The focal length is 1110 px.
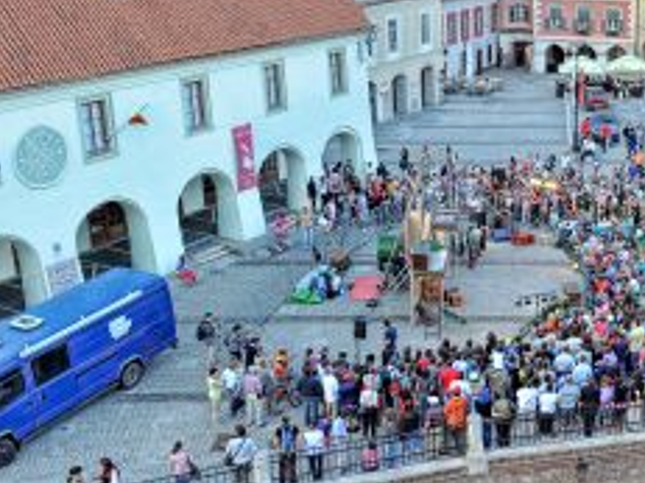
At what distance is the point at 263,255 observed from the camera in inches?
1186

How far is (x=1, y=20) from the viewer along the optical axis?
82.9 feet

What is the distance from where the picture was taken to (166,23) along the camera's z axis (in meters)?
27.9

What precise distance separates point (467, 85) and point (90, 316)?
116 feet

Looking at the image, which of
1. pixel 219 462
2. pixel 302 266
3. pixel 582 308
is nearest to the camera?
pixel 219 462

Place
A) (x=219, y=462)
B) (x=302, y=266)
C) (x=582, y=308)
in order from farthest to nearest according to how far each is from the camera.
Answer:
(x=302, y=266), (x=582, y=308), (x=219, y=462)

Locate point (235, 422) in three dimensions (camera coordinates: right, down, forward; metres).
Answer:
(-1.45, 3.25, 20.79)

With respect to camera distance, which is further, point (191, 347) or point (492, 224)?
point (492, 224)

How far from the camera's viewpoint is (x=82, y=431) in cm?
2102

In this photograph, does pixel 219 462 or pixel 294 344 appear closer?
pixel 219 462

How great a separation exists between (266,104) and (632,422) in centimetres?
1496

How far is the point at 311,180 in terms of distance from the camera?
3265 centimetres

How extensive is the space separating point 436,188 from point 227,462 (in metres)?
16.6

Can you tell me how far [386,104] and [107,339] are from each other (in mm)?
27762

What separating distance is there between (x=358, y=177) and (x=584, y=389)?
1690 cm

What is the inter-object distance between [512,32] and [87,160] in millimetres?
38118

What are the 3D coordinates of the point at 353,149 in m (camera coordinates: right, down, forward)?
(1.06, -2.89, 35.17)

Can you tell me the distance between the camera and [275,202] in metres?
34.8

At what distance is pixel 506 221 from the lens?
101 ft

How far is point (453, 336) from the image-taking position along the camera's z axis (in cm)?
2397

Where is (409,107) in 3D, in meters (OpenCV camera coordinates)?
(3.90, -5.91, 49.04)

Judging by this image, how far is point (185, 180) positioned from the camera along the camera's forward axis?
28821 millimetres
